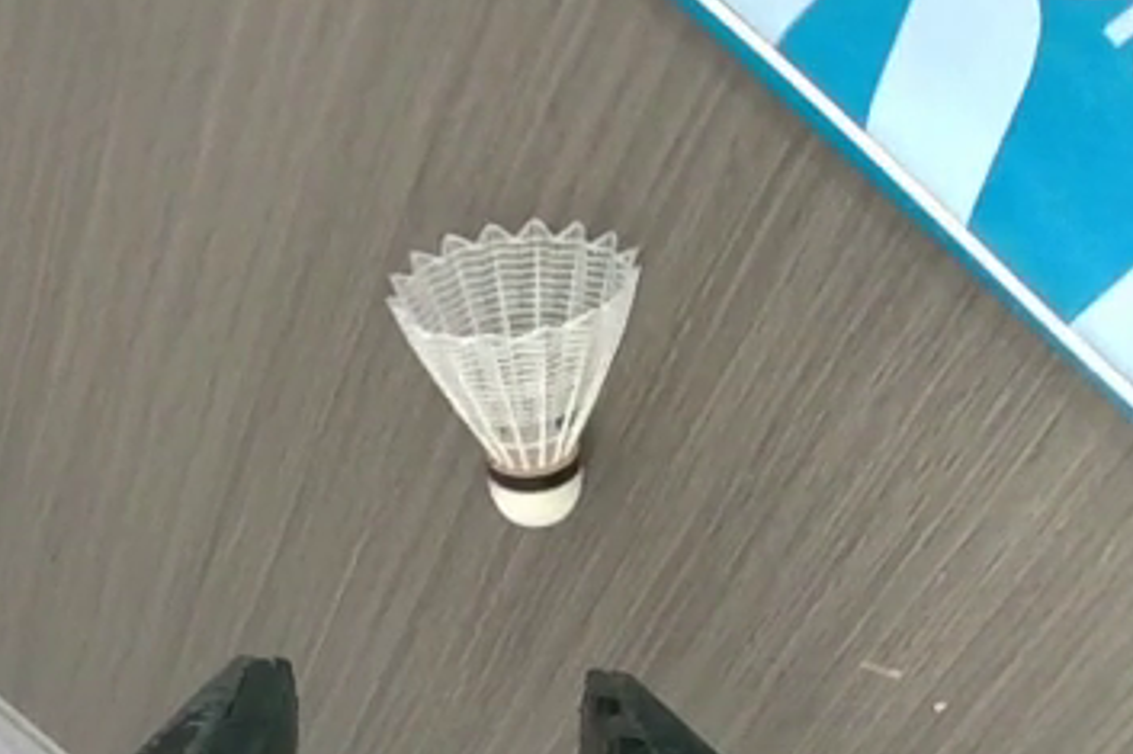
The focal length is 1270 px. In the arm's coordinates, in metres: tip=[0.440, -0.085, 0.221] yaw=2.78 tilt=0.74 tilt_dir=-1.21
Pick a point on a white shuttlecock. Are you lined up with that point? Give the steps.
White shuttlecock: pixel (511, 319)
Spot straight below the gripper: (859, 365)
Gap right in the image ≈ -0.089 m
Gap up in the image ≈ 0.006 m
Image right, in the arm's axes = (cos(yaw), sin(yaw)) = (cos(2.78), sin(2.78)) = (-0.935, 0.354)
Image up, in the arm's axes = (-sin(yaw), cos(yaw)) = (-0.354, -0.935)
Move = gap right × image right + gap up × image up = -0.089 × (-0.935, 0.354) + 0.006 × (-0.354, -0.935) = (0.081, -0.037) m
Goal = tip + move = (0.440, -0.085) + (0.081, -0.037) = (0.521, -0.122) m
Length of the move = √(0.081² + (-0.037)²) = 0.089 m
Lined up (within 0.02 m)? 0.089 ≥ 0.02, so no
